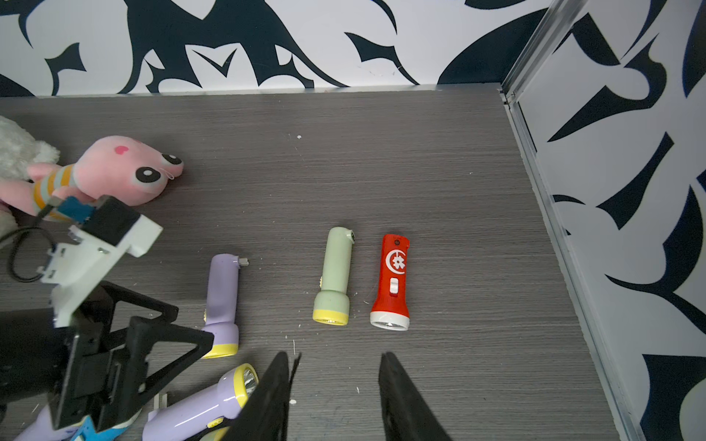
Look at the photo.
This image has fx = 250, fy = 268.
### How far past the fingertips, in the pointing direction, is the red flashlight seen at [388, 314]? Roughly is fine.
6in

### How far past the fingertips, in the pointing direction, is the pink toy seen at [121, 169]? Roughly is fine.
11in

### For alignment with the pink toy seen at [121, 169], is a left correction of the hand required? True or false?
true

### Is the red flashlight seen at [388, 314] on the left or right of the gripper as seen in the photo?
right

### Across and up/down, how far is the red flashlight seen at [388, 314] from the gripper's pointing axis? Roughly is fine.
right by 2in, down by 5in

